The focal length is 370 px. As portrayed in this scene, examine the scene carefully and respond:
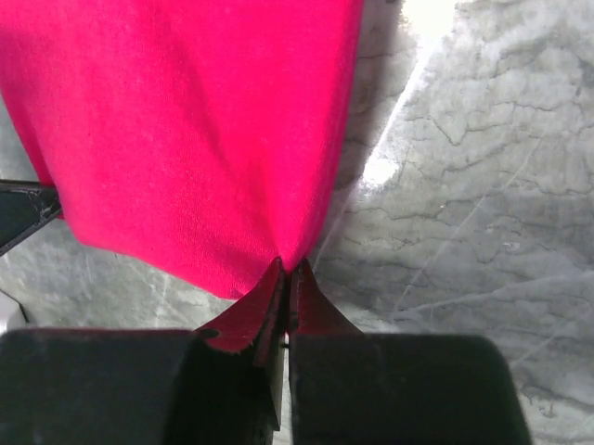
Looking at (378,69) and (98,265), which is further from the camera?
(98,265)

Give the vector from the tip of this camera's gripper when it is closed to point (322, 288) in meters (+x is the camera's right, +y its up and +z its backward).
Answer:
(0.013, -0.010, -0.001)

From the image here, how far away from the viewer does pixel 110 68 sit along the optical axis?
0.146 metres

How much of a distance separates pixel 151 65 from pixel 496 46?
11.4 cm

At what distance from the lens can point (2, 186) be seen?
7.99 inches

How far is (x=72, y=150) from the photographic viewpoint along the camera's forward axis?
18.5cm

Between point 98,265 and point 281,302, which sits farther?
point 98,265

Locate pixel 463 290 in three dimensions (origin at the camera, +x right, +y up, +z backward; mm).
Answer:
(52, -23, -119)

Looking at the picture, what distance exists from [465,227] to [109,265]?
0.736 feet

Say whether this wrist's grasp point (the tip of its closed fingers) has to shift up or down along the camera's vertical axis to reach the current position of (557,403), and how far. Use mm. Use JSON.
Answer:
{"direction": "down", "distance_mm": 41}

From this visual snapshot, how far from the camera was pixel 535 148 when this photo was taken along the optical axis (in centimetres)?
9.4

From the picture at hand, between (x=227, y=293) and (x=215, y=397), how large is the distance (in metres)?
0.122

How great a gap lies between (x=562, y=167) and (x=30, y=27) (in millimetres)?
219

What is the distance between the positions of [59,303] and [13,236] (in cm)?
13.8

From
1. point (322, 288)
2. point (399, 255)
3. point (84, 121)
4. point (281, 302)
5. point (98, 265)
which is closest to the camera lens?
point (281, 302)

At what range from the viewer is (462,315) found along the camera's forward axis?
0.122m

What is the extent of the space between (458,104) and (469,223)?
35 millimetres

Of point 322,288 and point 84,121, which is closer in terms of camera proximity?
point 322,288

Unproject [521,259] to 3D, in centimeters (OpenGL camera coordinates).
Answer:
(6.3, -1.1, -10.6)

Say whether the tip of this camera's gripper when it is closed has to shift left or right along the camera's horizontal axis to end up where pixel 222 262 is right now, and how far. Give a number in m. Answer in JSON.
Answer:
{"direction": "left", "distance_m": 0.030}

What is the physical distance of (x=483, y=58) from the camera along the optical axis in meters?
0.092

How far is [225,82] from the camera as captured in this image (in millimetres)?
125

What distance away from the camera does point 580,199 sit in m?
0.093

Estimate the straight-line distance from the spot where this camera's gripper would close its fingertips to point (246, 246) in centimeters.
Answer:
2.0

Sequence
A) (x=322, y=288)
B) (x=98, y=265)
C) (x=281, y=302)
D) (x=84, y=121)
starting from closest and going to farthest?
(x=281, y=302) < (x=322, y=288) < (x=84, y=121) < (x=98, y=265)

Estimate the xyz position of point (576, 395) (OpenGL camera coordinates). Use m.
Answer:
(0.085, -0.054, -0.112)

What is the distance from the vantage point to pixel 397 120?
10.9cm
